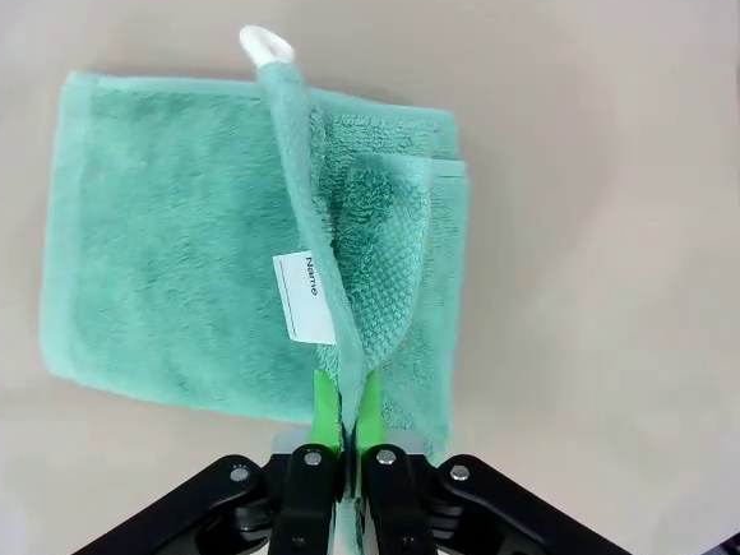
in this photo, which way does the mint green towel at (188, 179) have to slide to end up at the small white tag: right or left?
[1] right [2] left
1
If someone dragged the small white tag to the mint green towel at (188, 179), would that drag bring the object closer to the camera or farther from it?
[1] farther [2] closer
1
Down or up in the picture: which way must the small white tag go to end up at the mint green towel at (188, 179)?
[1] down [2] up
2
